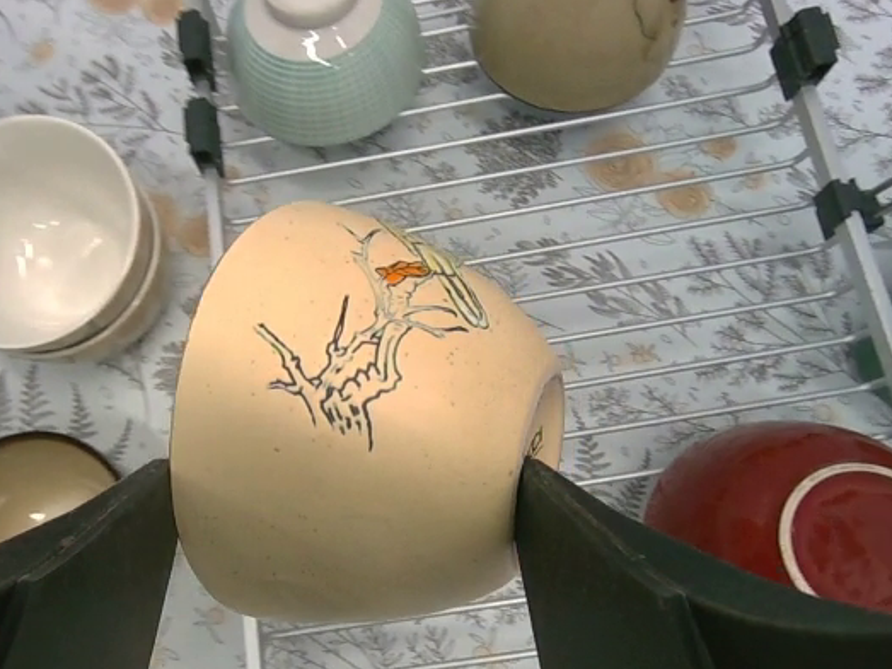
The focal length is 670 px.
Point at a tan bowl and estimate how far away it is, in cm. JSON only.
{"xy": [365, 395], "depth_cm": 12.9}
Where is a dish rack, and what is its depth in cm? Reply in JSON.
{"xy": [631, 246], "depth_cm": 37.8}
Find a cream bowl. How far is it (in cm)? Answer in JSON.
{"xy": [29, 250], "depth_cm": 36.9}
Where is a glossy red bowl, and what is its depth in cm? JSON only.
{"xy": [787, 500], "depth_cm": 23.8}
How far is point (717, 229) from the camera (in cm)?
37.5
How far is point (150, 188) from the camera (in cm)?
42.0
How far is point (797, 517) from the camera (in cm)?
23.5
